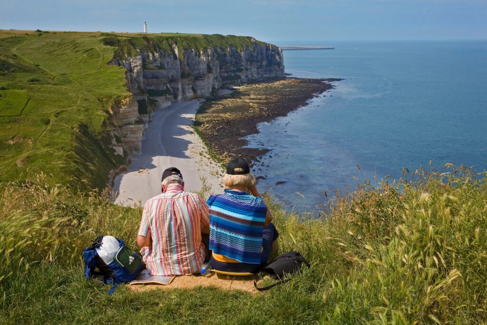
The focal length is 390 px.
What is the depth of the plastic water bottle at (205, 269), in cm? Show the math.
Edges: (206, 262), (206, 276)
Physical span: about 20.7 cm
Span in pixels = 276 - 262 = 14 px
Depth = focal length * physical span / span in pixels = 390 * 20.7 / 14 = 576.6 cm
